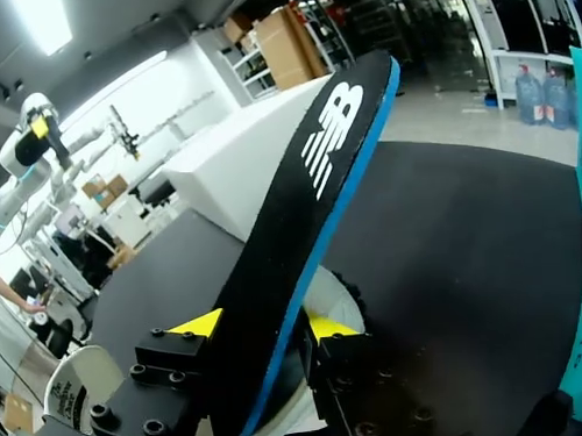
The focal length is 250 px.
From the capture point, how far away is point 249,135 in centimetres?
31.6

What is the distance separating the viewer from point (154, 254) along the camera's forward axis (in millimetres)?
529

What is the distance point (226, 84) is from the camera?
170.15 inches

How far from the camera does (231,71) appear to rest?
4305mm

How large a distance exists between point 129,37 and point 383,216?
541.5cm

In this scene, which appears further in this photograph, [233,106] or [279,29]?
[233,106]

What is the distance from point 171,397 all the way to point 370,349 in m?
0.07

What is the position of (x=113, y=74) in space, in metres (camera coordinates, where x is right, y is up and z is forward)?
(-3.184, 2.725, 3.108)

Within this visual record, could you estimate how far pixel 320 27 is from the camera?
2.38 metres

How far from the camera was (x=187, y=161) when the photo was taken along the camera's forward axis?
367 millimetres

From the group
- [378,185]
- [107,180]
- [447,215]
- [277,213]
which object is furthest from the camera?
[107,180]

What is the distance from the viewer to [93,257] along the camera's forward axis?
303.3 cm

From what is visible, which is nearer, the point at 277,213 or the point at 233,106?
the point at 277,213

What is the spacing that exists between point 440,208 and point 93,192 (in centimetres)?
438.4

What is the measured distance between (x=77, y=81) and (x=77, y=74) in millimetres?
149

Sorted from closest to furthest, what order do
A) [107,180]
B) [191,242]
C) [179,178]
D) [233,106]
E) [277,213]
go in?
[277,213] < [179,178] < [191,242] < [107,180] < [233,106]

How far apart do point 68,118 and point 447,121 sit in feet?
18.22

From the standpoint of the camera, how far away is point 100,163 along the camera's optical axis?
3225 mm

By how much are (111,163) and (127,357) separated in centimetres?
432.7

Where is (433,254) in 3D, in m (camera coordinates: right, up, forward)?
(0.139, -0.033, 0.208)

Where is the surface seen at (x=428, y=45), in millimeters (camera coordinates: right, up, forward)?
(2675, 3168, 3214)

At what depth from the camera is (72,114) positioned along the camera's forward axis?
280.6 cm

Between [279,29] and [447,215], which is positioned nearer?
[447,215]
